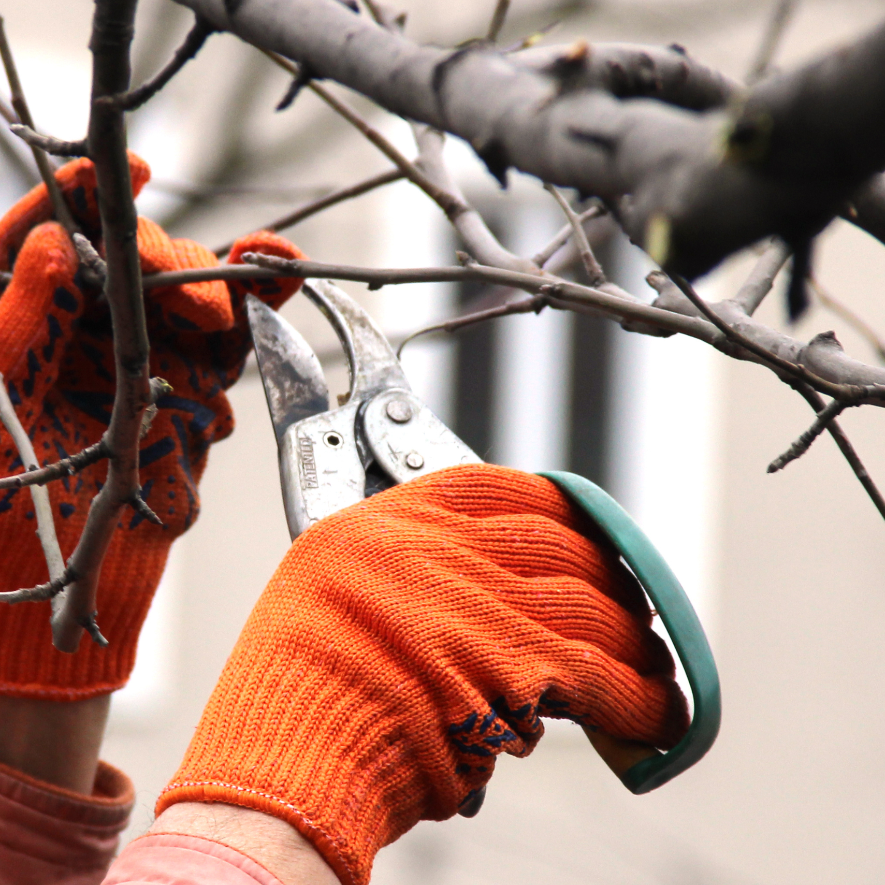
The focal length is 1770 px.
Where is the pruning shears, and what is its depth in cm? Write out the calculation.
Position in the image: (425, 447)
Edges: (246, 304), (716, 717)
Size in the image = √((716 − 246)² + (717 − 304)²) = 626 px
Actual size ≈ 20.8 cm
Depth = focal length × actual size ÷ size in the image = 1770 × 20.8 ÷ 626 = 58.8 cm
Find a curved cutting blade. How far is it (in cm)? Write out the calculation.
Position in the image: (285, 368)
Edges: (253, 295), (303, 418)
Size in the image = √((303 − 253)² + (418 − 295)²) = 133 px
Actual size ≈ 4.5 cm
Depth = focal length × actual size ÷ size in the image = 1770 × 4.5 ÷ 133 = 59.9 cm
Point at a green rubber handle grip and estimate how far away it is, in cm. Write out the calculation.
Position in the image: (672, 624)
Edges: (590, 481), (698, 759)
Size in the image = √((698 − 590)² + (759 − 481)²) = 298 px
Actual size ≈ 9.4 cm
Depth = focal length × actual size ÷ size in the image = 1770 × 9.4 ÷ 298 = 55.8 cm
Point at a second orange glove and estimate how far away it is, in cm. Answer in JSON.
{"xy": [61, 425], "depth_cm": 61.7}
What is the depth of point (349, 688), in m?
0.523
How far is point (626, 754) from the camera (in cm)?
57.0
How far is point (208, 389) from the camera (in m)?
0.628
